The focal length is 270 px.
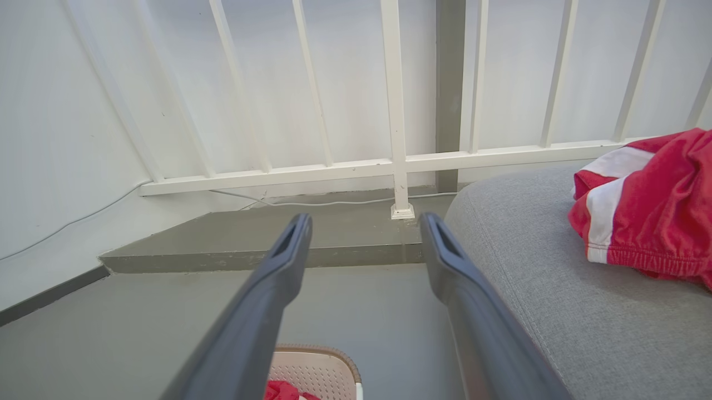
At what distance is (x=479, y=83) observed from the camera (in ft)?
2.10

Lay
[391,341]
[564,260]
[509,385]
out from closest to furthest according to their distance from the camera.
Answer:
[509,385] < [564,260] < [391,341]

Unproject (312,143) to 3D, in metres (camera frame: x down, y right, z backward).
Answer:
(-0.208, -0.159, -0.999)

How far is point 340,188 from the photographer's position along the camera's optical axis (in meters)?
1.04

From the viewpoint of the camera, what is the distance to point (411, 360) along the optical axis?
1.743ft

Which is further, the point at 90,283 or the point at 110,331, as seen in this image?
the point at 90,283

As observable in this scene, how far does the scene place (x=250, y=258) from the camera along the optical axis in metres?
0.80

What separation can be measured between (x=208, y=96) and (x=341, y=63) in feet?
1.58

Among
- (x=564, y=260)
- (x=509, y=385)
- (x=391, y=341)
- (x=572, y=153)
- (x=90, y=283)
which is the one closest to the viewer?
(x=509, y=385)

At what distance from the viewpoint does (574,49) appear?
29.46 inches

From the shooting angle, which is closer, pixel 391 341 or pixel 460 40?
pixel 391 341

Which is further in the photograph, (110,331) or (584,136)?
(584,136)

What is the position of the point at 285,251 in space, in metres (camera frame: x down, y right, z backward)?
(0.017, -0.022, -0.086)

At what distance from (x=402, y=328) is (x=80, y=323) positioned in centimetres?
89.1

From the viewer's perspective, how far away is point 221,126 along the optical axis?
0.99 m

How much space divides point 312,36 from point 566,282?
0.88m

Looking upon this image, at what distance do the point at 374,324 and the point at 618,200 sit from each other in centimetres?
51.4

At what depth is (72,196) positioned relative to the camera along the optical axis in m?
0.75

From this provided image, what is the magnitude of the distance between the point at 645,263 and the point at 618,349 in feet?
0.23

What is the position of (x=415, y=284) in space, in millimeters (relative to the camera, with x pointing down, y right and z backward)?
(215, 151, -690)

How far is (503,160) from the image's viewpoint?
0.71m

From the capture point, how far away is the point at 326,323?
63.1 centimetres

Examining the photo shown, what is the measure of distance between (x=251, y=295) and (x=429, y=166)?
72.0 cm
